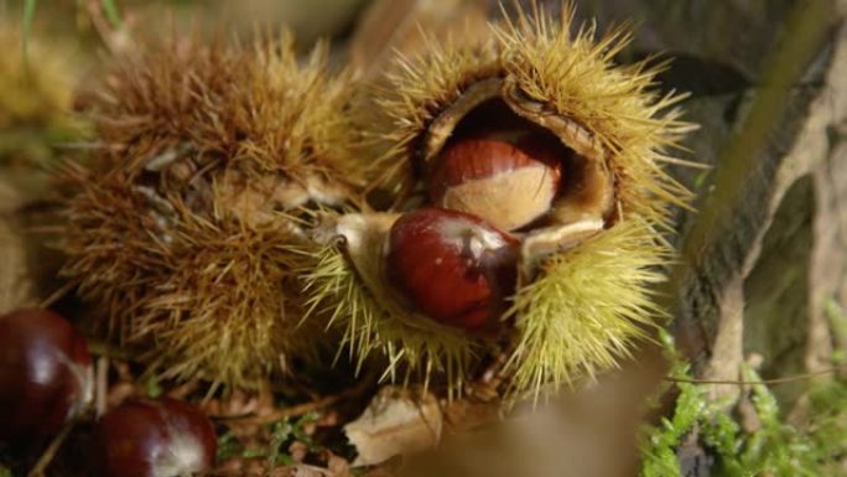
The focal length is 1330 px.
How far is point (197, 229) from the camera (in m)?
0.291
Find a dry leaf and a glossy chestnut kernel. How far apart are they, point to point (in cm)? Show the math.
Dry leaf: at (395, 425), depth ≈ 29.3 cm
Glossy chestnut kernel: at (452, 266), depth ≈ 26.0 cm
Gap in the image plane ≈ 3.7 cm
Depth gap = 29.3 - 26.0 = 3.3 cm
Distance = √(gap in the image plane² + depth gap²) = √(3.7² + 3.3²) = 5.0 cm
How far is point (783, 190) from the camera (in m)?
0.297
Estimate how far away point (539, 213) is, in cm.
27.9
